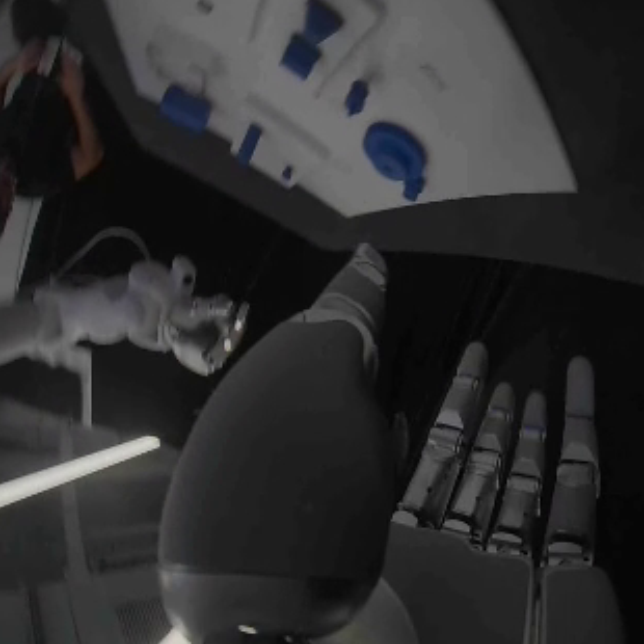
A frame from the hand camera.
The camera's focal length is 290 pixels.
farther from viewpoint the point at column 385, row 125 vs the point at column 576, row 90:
the point at column 385, row 125
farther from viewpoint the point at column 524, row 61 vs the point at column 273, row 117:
the point at column 273, row 117
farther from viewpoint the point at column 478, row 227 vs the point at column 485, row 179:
the point at column 478, row 227
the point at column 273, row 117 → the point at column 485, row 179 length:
8.9 inches
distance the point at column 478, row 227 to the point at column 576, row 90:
8.1 inches
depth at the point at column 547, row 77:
4.2 inches
